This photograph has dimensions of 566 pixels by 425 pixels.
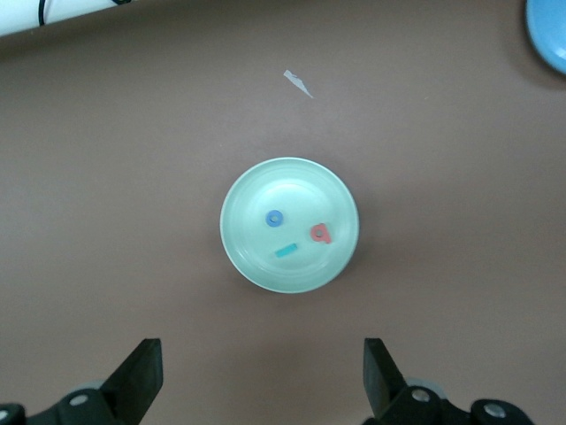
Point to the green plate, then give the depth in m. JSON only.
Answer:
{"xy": [243, 266], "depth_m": 0.509}

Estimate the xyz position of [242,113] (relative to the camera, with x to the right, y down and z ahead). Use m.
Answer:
(-0.062, -0.148, 0.494)

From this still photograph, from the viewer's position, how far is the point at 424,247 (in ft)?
1.687

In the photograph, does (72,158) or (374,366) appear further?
(72,158)

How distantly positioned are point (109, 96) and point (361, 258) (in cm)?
44.2

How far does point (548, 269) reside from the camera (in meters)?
0.513

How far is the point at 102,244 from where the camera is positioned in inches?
20.82

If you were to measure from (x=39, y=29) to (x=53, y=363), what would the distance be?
1.691ft

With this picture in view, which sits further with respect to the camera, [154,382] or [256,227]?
[256,227]

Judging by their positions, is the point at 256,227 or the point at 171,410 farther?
the point at 171,410

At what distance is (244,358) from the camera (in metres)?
0.548

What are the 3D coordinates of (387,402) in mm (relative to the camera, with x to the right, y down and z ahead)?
(34, 62, 114)

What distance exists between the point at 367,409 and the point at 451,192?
1.214 feet

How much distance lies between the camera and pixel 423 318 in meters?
0.530

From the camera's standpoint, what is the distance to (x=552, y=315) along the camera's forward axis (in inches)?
20.60

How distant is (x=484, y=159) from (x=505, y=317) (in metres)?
0.246

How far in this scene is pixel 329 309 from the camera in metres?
0.532

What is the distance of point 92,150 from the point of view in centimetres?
50.8
